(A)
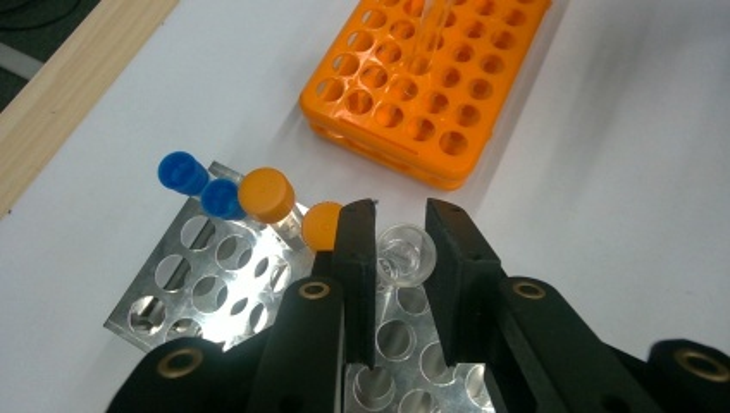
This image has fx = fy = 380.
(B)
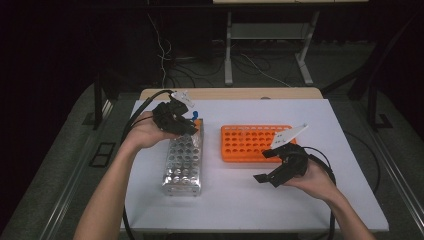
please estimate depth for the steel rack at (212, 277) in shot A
0.192 m
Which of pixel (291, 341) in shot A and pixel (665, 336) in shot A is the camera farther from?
pixel (665, 336) in shot A
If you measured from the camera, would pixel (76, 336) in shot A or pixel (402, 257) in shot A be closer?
pixel (402, 257) in shot A
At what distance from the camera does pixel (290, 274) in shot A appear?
0.191 m
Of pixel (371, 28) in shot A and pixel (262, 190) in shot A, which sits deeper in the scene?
pixel (371, 28) in shot A
